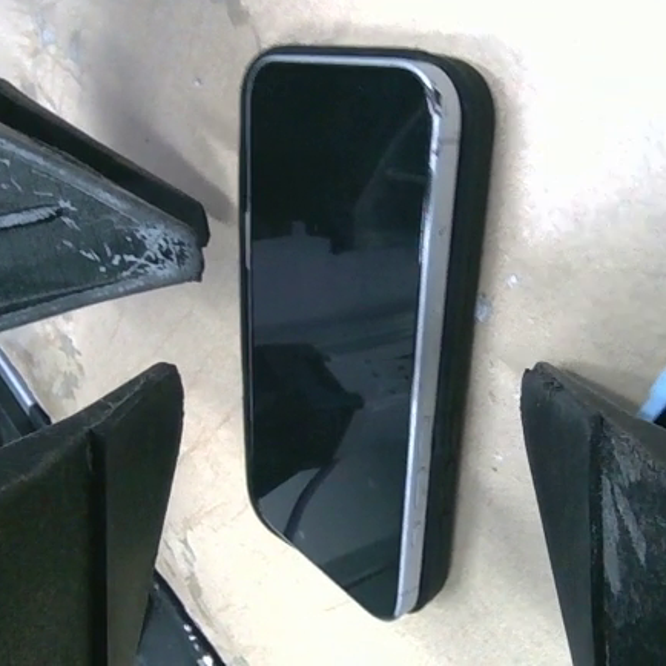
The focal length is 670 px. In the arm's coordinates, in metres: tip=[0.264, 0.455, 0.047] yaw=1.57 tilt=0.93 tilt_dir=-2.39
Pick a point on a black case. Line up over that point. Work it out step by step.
Black case: at (471, 207)
Going straight down, the gripper lands at: (402, 356)
Gap right in the picture ≈ 0.014 m
Gap up in the picture ≈ 0.037 m
Picture right, in the arm's axes = (cos(yaw), sin(yaw)) = (cos(1.57), sin(1.57)) = (0.001, 1.000)
Picture up, in the arm's axes = (-sin(yaw), cos(yaw)) = (-1.000, 0.001)
Move = gap right × picture right + gap up × picture up = 0.014 × (0.001, 1.000) + 0.037 × (-1.000, 0.001) = (-0.037, 0.014) m
New position = tip + move = (0.264, 0.455) + (-0.037, 0.014) = (0.227, 0.469) m
Length of the move = √((-0.037)² + 0.014²) = 0.040 m
Lined up to begin with (within 0.02 m)? 0.040 ≥ 0.02, so no
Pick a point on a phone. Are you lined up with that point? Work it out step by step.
Phone: at (341, 281)
Going straight down, the gripper lands at: (402, 356)
Gap right in the picture ≈ -0.020 m
Gap up in the picture ≈ 0.016 m
Picture right, in the arm's axes = (cos(yaw), sin(yaw)) = (cos(1.57), sin(1.57)) = (0.001, 1.000)
Picture up, in the arm's axes = (-sin(yaw), cos(yaw)) = (-1.000, 0.001)
Move = gap right × picture right + gap up × picture up = -0.020 × (0.001, 1.000) + 0.016 × (-1.000, 0.001) = (-0.016, -0.020) m
New position = tip + move = (0.264, 0.455) + (-0.016, -0.020) = (0.248, 0.435) m
Length of the move = √((-0.016)² + (-0.020)²) = 0.026 m
Lined up (within 0.02 m)? 0.026 ≥ 0.02, so no
